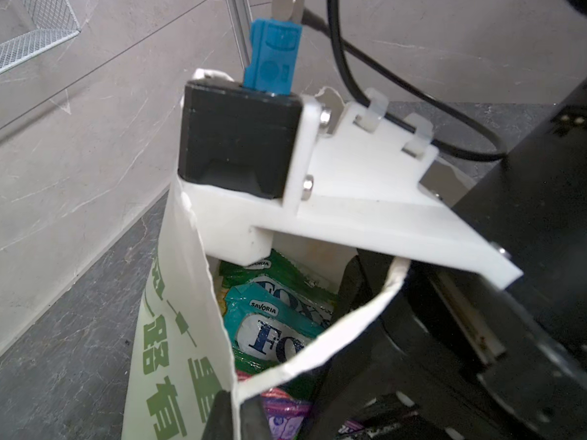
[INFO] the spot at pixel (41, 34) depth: 361 millimetres
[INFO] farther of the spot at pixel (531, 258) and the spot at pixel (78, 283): the spot at pixel (78, 283)
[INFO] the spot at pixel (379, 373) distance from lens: 106 millimetres
